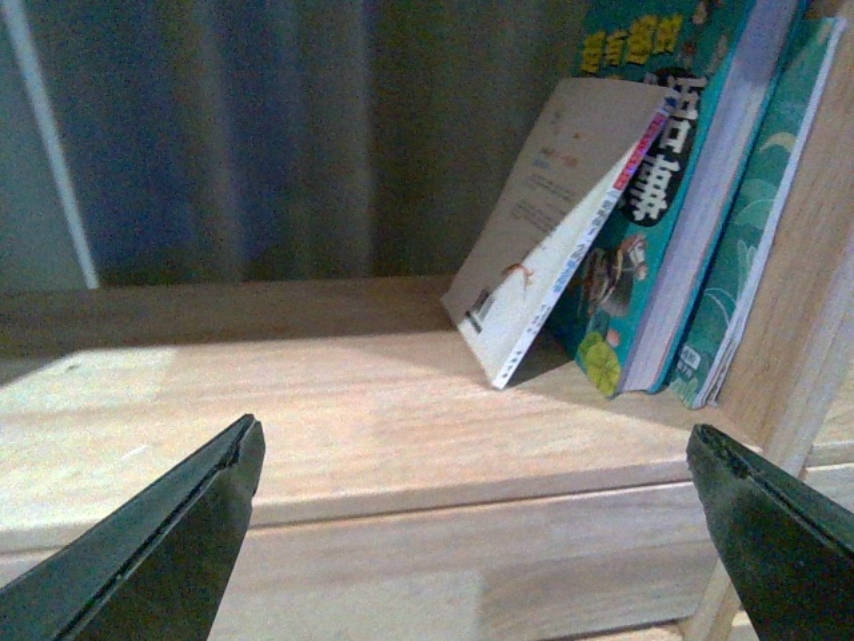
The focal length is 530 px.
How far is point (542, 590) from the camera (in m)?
0.329
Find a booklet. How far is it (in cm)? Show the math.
Position in the image: (761, 212)
Edges: (734, 203), (778, 219)
Span in the image = sqrt((778 - 734)**2 + (219 - 203)**2) = 47 px
True span ~ 2.4 cm
Depth = focal length * true span / span in the image = 530 * 2.4 / 47 = 27.1 cm
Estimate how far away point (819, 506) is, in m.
0.076
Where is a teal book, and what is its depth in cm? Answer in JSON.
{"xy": [659, 199], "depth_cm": 31.2}
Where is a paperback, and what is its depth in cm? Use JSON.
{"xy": [534, 226], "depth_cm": 37.9}
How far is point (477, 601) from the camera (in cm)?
32.3
